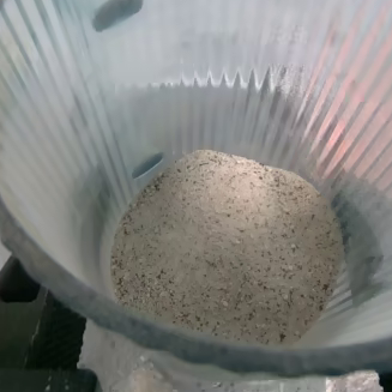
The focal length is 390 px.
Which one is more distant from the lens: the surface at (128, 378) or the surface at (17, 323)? the surface at (128, 378)
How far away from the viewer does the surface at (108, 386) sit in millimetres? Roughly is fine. About 207 millimeters from the camera.
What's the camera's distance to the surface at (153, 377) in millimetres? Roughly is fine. It's 211 millimeters away.
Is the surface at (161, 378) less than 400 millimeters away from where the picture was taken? yes
